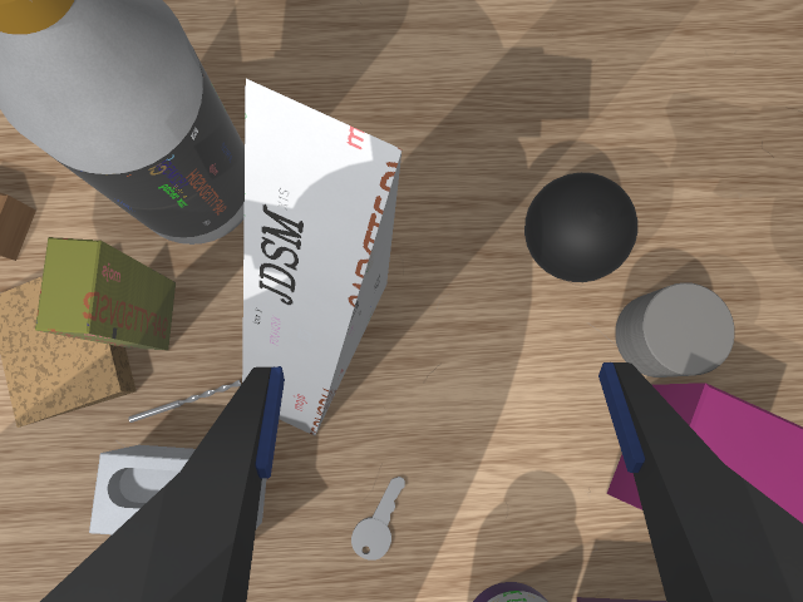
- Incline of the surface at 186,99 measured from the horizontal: 89°
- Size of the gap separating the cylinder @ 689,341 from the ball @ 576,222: 2.0 cm
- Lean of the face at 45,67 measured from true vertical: 29°
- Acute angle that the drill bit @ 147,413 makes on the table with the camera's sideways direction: 19°
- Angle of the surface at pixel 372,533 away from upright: 90°
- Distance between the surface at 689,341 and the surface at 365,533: 18.1 cm
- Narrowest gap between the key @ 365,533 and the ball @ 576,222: 12.6 cm
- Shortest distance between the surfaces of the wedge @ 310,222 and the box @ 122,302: 4.5 cm
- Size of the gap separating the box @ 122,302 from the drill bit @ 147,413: 2.6 cm
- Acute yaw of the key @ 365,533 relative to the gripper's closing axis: 53°
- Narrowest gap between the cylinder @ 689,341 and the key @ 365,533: 13.0 cm
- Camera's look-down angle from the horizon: 81°
